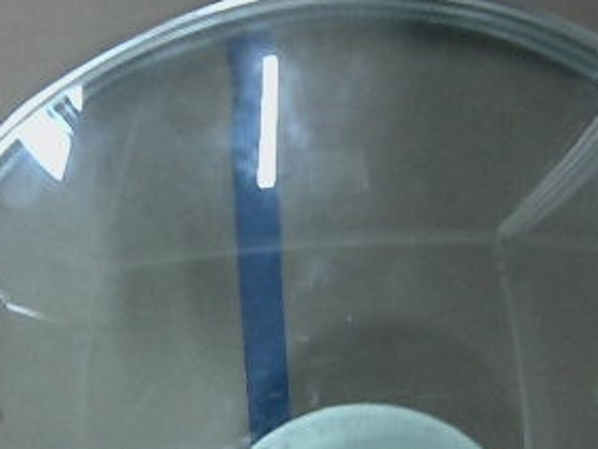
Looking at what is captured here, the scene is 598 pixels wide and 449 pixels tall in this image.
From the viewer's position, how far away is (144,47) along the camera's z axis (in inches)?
8.61

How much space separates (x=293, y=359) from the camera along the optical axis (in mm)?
226

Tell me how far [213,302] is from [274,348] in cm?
1.8

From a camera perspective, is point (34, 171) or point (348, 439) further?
point (34, 171)

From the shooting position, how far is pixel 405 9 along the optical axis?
0.217m

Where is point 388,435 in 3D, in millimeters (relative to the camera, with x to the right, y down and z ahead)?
(17, 39, 181)

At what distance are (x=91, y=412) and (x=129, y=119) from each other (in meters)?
0.068

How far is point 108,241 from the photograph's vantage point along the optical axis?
224 millimetres

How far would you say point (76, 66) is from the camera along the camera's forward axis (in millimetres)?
220

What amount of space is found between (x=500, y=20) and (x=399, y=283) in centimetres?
6.2

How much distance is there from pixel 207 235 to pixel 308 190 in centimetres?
2.5

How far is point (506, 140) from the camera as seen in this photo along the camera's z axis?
220 mm

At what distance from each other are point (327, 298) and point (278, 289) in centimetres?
1.1

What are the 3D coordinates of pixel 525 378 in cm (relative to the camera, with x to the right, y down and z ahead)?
(5.2, 3.5, 22.5)

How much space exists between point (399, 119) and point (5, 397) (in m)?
0.111

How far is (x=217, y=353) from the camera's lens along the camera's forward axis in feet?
0.740

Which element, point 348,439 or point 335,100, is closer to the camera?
point 348,439

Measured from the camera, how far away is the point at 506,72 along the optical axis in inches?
8.62

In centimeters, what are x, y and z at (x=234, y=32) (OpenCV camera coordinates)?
(-1.4, -4.2, 21.9)

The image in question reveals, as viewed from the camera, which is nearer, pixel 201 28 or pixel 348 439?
pixel 348 439

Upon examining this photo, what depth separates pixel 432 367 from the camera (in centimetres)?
22.5
